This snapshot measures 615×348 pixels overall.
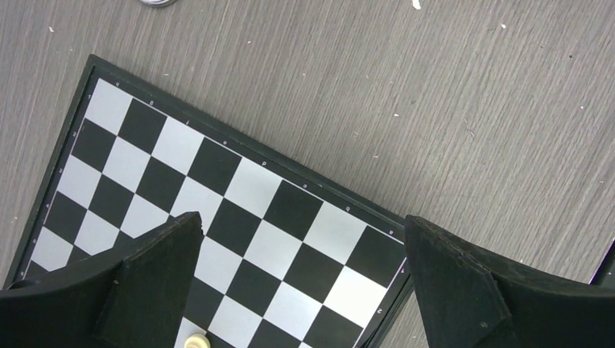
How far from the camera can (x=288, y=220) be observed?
263 millimetres

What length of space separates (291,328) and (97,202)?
19.5cm

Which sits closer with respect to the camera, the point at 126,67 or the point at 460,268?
the point at 460,268

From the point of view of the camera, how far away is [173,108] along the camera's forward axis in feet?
0.907

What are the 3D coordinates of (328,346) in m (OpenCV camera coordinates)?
(0.016, 0.132, 0.263)

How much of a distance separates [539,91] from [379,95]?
0.111 meters

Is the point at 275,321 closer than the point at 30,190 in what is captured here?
Yes

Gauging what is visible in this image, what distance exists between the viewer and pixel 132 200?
288mm

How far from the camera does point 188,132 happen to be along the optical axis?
0.902 ft

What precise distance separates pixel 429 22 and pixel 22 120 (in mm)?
375

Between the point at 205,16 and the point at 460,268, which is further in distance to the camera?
the point at 205,16

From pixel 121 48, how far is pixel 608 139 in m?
0.386

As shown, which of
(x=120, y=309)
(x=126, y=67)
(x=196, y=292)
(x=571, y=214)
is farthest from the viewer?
(x=126, y=67)

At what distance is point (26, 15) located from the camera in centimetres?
32.2

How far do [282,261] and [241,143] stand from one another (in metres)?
0.096

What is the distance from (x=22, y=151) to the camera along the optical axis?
0.333 meters

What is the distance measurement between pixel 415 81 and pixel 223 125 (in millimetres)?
149

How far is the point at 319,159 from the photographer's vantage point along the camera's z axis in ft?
0.908

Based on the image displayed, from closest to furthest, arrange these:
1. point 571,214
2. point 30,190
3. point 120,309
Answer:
point 120,309
point 571,214
point 30,190

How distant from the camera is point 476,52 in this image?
249 mm

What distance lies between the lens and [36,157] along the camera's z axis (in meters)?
0.331

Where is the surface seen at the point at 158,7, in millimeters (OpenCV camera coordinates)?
(-127, -142, 296)

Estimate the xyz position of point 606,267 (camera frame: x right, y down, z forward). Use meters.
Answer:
(0.211, 0.066, 0.242)
